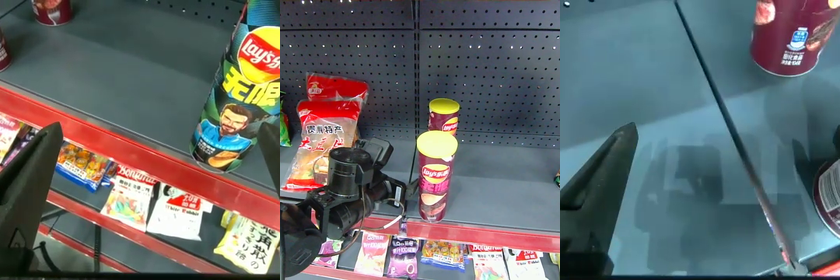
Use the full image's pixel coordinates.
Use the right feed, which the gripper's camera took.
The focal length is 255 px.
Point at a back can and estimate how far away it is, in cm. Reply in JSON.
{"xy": [789, 39], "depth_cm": 20.1}
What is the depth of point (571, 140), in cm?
20.4
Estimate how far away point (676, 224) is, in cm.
17.5
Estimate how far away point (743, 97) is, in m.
0.225
